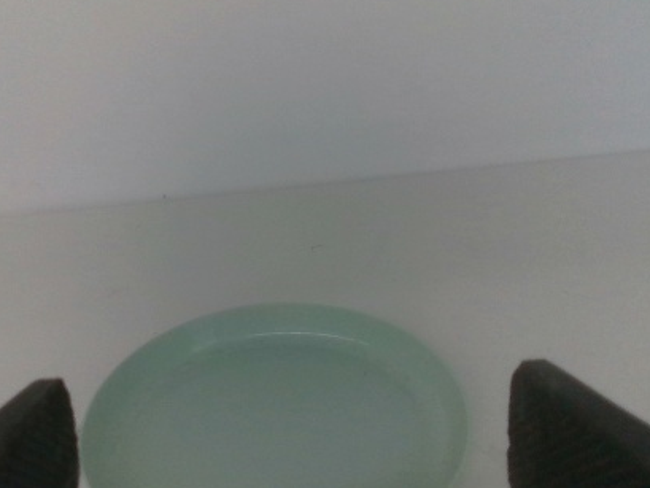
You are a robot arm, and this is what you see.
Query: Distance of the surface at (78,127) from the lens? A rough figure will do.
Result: about 61 cm
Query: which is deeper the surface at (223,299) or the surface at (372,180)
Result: the surface at (372,180)
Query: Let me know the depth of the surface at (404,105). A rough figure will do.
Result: about 64 cm
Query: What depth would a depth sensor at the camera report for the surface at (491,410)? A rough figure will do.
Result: about 38 cm
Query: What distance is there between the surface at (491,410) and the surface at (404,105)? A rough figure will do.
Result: about 34 cm
